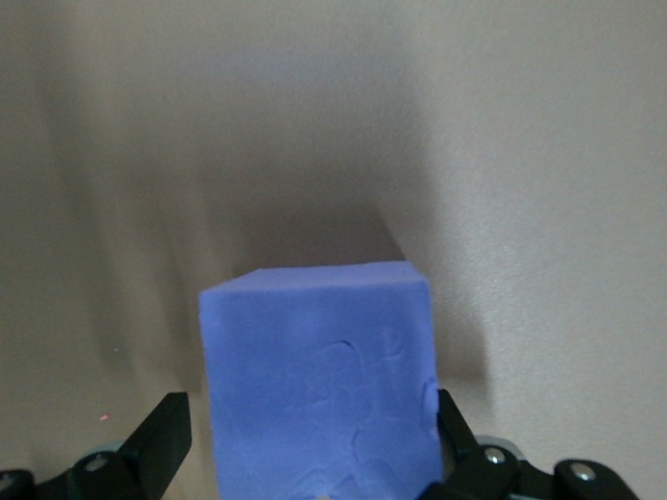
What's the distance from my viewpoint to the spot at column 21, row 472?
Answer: approximately 10.0 cm
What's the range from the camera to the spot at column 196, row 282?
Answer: approximately 16.2 cm
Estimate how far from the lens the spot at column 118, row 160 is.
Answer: approximately 16.3 cm
